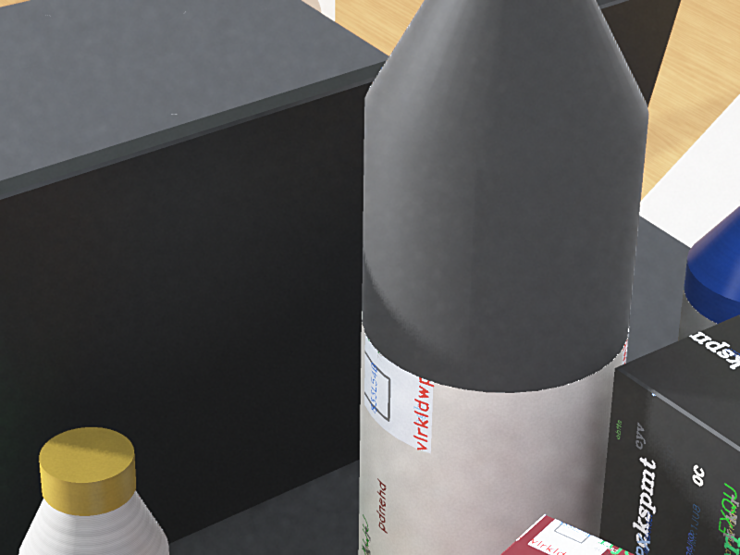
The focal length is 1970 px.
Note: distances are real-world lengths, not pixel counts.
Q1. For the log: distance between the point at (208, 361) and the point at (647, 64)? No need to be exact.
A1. 8 inches

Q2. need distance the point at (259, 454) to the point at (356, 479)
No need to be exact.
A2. 2 inches

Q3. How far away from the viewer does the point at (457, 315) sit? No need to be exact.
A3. 24 inches

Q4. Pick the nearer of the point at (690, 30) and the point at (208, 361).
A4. the point at (208, 361)

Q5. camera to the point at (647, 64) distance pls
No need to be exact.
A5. 31 inches

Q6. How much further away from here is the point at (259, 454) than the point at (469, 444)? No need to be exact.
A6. 7 inches

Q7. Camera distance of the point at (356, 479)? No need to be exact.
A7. 33 inches

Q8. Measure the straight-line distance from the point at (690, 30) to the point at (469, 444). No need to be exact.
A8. 107 inches

